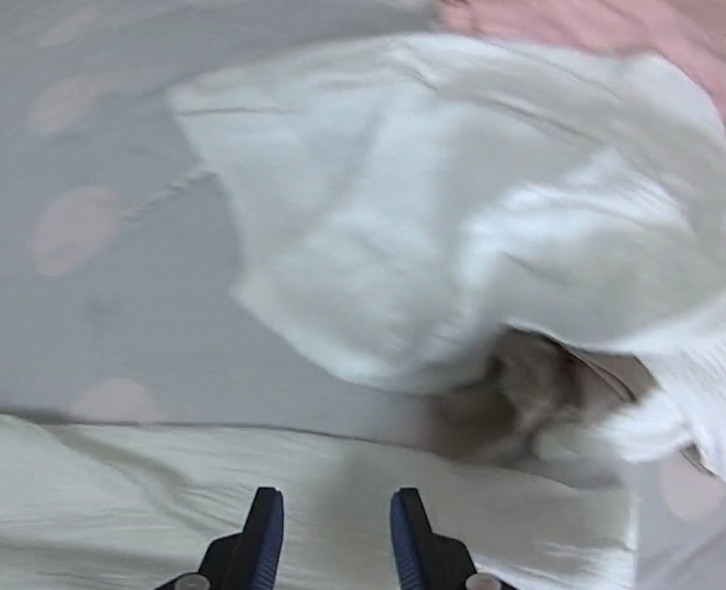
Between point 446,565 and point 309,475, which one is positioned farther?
point 309,475

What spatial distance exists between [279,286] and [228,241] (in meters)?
0.044

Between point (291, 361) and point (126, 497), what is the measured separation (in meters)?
0.127

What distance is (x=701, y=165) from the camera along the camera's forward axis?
301 millimetres

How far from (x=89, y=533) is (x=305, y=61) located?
0.328 meters

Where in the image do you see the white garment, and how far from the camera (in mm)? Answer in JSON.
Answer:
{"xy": [195, 526], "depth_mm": 219}

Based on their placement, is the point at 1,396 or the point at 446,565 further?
the point at 1,396

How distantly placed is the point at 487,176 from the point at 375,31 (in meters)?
0.175

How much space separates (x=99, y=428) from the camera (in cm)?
22.7

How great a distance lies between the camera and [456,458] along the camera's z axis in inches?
9.50

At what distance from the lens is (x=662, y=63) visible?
0.310 meters

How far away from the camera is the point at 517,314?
219 mm

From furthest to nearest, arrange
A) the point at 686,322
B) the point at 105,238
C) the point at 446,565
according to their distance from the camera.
the point at 105,238, the point at 686,322, the point at 446,565

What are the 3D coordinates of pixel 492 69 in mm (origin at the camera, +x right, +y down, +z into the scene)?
(93, -167, 294)

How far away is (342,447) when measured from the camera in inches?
9.51

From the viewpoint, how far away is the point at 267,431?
0.789 feet

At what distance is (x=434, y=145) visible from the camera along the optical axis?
265 millimetres

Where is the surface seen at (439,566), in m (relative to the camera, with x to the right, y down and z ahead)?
(0.016, 0.052, 0.076)
